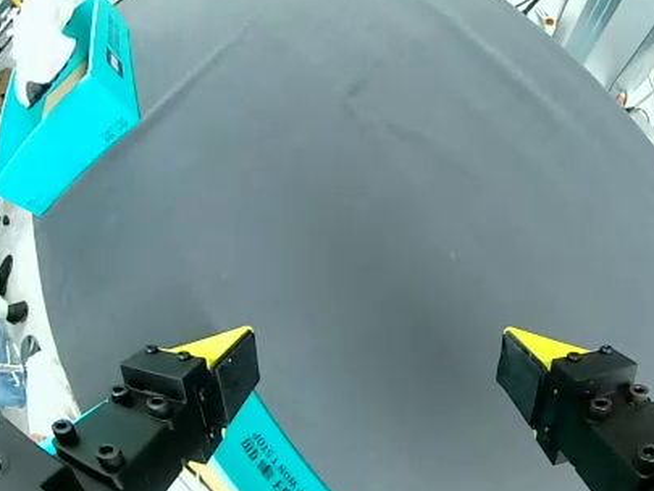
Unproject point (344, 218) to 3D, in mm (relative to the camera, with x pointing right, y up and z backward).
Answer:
(20, 30, -387)

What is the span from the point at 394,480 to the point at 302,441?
4.35 inches

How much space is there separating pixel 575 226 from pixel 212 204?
0.457 m

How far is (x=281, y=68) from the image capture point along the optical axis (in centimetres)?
45.6

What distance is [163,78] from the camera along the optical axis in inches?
19.73

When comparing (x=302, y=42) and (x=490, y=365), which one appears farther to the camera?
(x=302, y=42)

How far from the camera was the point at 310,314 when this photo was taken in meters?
0.370

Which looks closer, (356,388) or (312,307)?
(356,388)

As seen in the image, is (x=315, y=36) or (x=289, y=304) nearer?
(x=289, y=304)

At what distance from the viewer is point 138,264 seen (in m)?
0.423

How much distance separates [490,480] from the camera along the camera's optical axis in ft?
0.949

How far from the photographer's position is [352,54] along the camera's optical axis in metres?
0.442

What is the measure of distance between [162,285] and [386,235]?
29.3 cm

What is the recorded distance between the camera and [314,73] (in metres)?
0.444

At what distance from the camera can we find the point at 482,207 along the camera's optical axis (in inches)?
14.21

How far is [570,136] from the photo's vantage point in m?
0.357

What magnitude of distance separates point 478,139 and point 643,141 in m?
0.291

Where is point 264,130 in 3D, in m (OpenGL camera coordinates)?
(-0.088, 0.151, -0.434)

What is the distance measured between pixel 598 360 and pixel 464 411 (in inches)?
11.87

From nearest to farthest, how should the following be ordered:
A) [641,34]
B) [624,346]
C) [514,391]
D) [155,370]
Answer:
[155,370] < [514,391] < [624,346] < [641,34]

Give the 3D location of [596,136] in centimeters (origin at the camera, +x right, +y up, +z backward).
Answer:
(37.4, 14.5, -34.9)

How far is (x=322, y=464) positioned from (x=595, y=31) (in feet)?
3.163

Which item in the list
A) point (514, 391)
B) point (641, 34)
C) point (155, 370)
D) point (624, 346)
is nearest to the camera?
point (155, 370)
